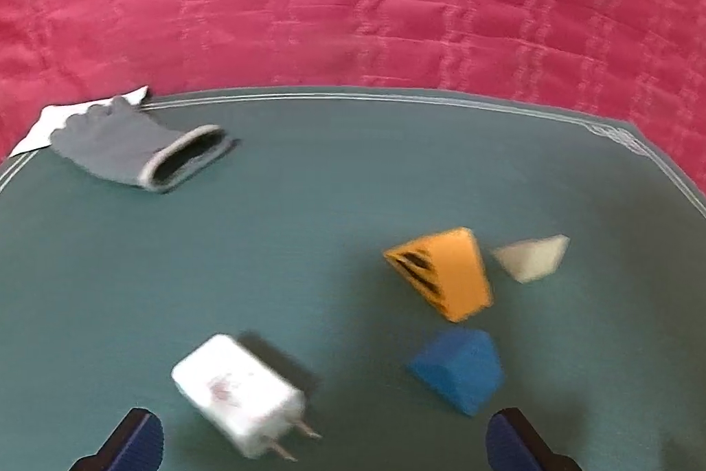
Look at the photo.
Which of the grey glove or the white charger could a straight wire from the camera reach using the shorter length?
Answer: The white charger
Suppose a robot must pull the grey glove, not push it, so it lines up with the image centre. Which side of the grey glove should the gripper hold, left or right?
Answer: Right
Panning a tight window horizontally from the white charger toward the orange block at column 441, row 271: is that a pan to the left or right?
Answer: Right
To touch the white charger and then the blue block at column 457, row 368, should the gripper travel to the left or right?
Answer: Right
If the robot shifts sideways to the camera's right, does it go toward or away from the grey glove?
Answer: Away from
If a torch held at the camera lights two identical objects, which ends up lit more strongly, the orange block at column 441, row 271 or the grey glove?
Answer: The orange block
